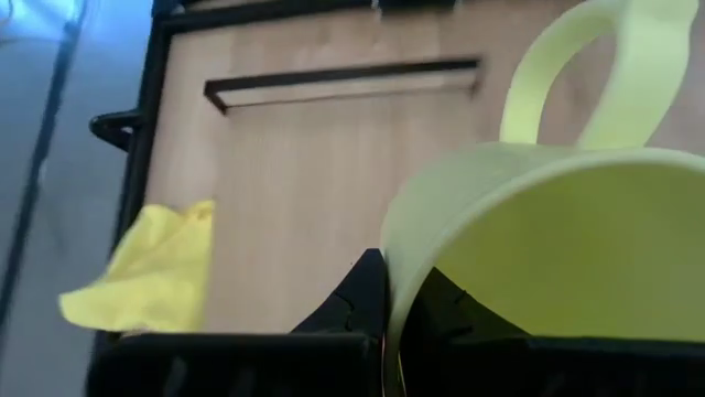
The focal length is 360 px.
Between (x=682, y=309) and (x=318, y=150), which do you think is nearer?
(x=682, y=309)

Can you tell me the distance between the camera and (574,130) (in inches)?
15.10

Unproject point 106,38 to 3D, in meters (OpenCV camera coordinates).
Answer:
(-1.383, -0.915, 1.958)

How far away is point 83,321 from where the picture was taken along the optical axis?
0.361 m

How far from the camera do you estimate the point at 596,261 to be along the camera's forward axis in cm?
12.3

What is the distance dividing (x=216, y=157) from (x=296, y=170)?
0.235 meters

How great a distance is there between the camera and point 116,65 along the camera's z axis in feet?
6.179

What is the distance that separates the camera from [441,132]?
262mm

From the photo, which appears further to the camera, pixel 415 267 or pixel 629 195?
pixel 629 195

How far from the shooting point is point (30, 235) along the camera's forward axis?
1.645 m

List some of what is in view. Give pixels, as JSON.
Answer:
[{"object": "handle", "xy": [556, 76]}]

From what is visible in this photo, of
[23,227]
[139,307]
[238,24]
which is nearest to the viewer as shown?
[139,307]

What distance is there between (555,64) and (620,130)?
0.037m

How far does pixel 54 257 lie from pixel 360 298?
6.723 ft

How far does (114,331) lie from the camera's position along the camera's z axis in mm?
369

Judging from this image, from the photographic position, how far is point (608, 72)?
1.304 ft

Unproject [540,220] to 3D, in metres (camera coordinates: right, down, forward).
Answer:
(0.066, 0.006, 0.128)

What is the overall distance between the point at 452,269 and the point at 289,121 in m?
0.189
